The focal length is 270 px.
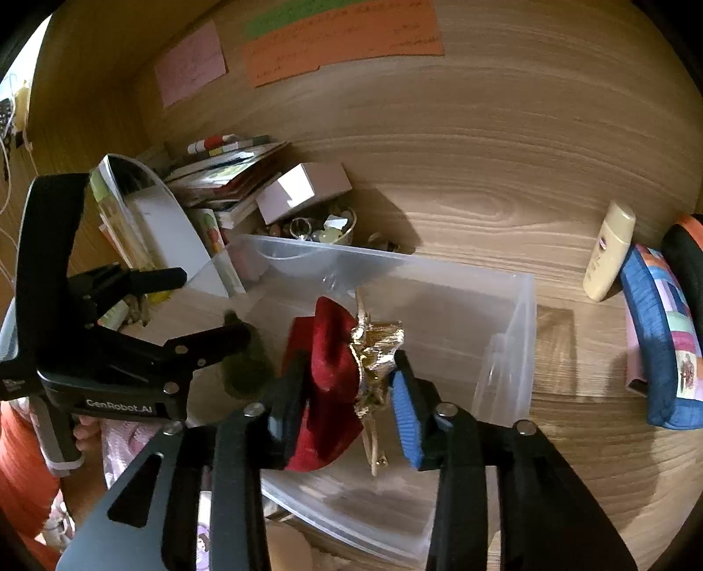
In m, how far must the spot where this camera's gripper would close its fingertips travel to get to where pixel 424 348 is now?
0.10

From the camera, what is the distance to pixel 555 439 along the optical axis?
12.5 centimetres

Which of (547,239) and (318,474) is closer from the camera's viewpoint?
(318,474)

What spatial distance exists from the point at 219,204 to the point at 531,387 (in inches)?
11.38

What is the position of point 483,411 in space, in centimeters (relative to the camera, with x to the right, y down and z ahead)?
(9.3, 8.1, 15.4)

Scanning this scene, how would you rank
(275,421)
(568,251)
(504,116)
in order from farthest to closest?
(568,251), (504,116), (275,421)

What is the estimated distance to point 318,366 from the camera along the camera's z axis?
0.09 meters

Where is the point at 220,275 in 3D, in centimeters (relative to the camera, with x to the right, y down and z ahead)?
(-14.4, -1.9, 28.4)

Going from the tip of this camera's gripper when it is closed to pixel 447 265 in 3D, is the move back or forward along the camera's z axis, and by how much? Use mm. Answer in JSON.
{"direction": "forward", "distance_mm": 37}

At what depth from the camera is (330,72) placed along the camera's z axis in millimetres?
199

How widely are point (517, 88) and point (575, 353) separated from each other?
231 mm

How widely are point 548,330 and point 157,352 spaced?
0.28 meters

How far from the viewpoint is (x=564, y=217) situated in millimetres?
201

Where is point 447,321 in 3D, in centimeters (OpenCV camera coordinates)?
(7.9, 2.4, 20.2)

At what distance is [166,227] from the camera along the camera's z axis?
0.857 feet

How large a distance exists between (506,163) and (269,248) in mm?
236

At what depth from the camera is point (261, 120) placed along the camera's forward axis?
0.852 ft

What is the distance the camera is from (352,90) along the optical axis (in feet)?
0.68

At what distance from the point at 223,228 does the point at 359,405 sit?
8.94 inches

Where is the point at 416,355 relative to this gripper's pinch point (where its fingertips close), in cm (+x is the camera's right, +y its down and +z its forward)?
(5.3, 1.3, 7.4)

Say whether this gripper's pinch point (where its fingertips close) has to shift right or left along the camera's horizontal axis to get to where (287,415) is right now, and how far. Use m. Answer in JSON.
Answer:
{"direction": "left", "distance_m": 0.019}

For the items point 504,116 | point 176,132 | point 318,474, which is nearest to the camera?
point 318,474

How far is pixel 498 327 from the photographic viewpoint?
0.18 meters

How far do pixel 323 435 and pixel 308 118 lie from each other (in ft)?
0.93

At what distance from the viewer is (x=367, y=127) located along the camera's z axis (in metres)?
0.23

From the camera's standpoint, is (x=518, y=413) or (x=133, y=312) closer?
(x=518, y=413)
